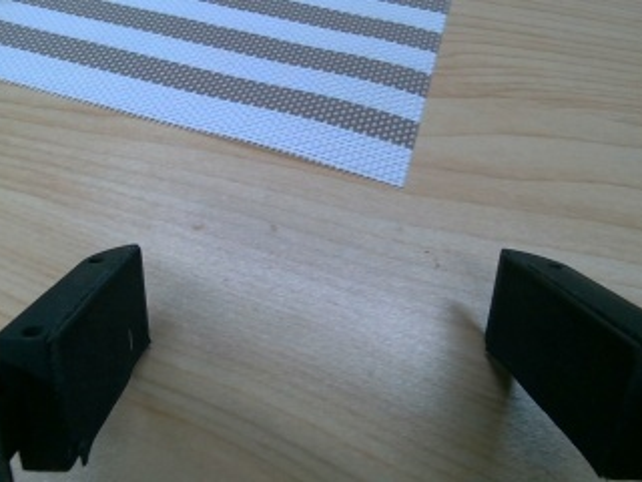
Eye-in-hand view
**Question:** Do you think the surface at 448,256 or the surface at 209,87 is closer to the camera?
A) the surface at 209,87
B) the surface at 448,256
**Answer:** B)

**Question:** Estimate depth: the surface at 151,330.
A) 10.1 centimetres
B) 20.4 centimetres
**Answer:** A)

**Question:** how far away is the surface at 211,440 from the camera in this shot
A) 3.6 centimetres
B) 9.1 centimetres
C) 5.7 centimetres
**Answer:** B)

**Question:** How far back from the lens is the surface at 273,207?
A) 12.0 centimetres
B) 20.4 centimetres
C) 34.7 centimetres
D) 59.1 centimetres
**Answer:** A)

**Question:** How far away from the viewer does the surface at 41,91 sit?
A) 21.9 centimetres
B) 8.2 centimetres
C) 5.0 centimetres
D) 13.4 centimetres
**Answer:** D)

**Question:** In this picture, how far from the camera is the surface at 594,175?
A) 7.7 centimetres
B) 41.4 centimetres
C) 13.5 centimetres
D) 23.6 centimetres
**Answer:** C)

